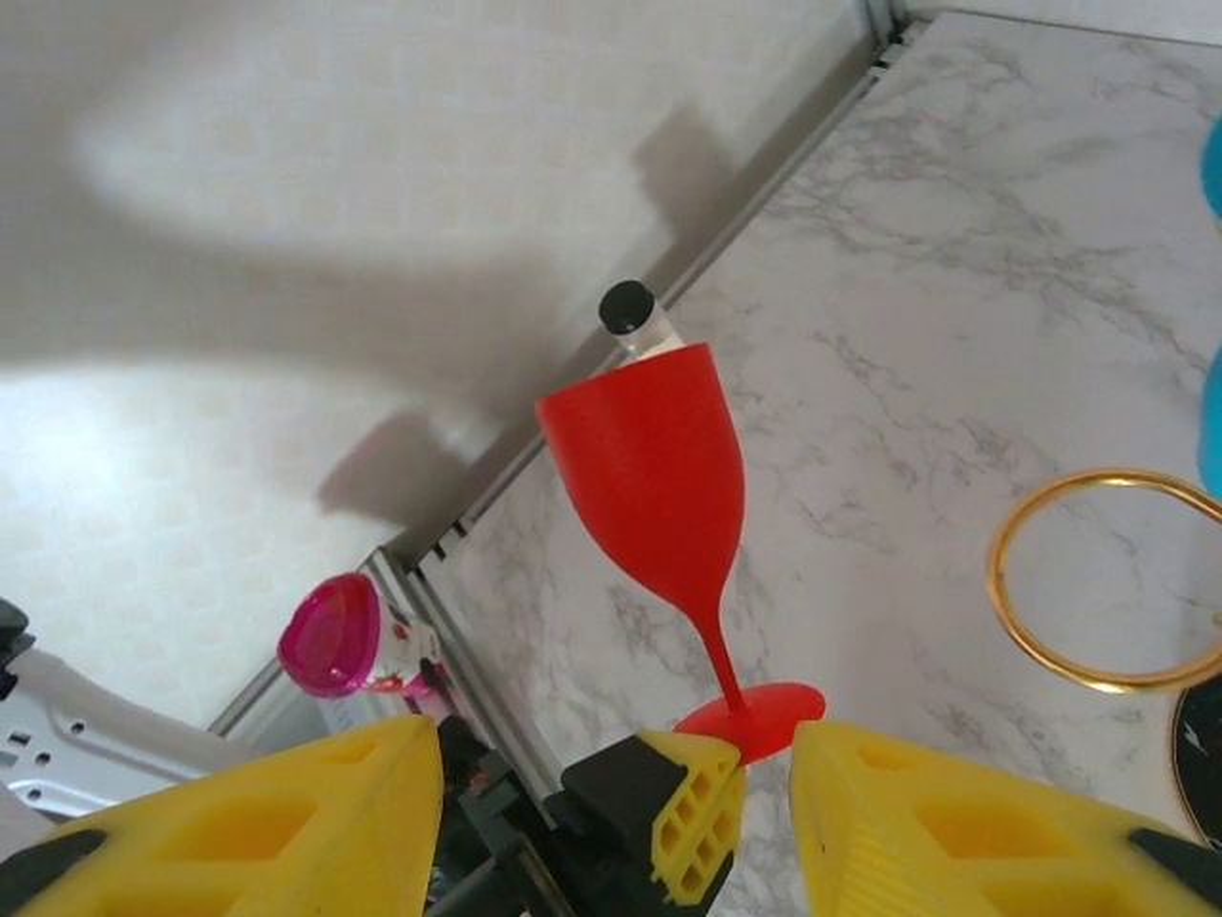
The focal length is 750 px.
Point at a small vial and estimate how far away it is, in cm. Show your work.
Position in the image: (631, 314)
Endpoints: (617, 338), (659, 308)
Size in pixels = √((659 - 617)² + (338 - 308)²) = 52 px
Real size ≈ 3.9 cm
Depth = focal length · real size / size in pixels = 750 · 3.9 / 52 = 56.2 cm
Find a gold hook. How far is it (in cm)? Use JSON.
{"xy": [1198, 669], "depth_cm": 38.2}
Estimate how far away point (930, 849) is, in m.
0.061
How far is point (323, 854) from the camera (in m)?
0.061
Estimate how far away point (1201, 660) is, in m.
0.394
